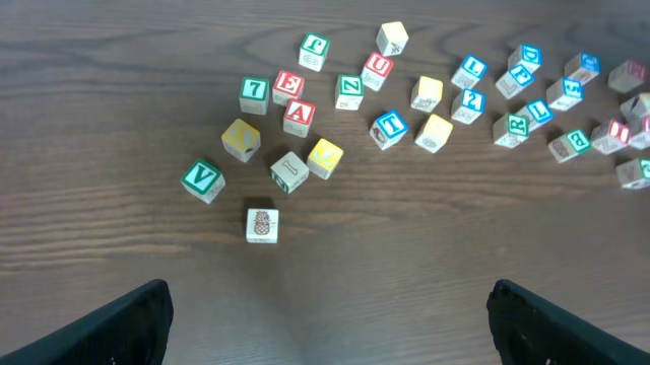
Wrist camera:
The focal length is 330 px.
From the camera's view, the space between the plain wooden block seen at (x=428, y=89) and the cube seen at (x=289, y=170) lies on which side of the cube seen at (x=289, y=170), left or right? Right
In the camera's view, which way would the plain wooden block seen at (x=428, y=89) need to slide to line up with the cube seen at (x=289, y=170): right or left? Left
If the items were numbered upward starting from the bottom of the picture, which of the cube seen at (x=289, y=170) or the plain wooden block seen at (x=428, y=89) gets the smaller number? The cube
